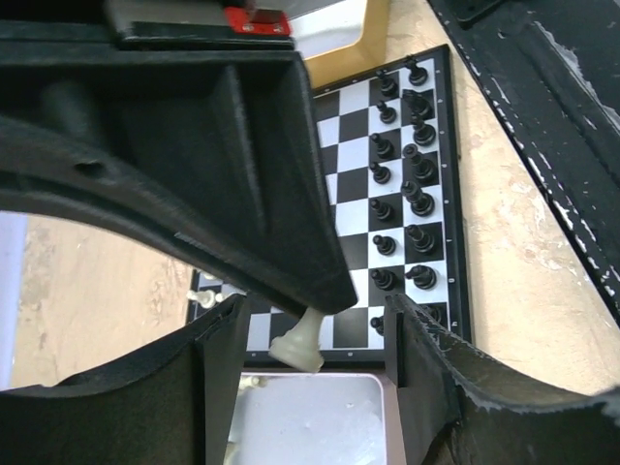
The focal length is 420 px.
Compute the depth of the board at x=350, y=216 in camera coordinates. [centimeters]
About 36.5 cm.
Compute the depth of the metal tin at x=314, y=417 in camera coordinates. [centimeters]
About 34.0 cm.
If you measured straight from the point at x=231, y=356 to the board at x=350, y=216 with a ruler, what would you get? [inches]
About 9.9 in.
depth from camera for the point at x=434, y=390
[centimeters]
About 8.4 cm.
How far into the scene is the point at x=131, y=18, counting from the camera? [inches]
About 4.0 in.
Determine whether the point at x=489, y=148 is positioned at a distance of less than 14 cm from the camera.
No.
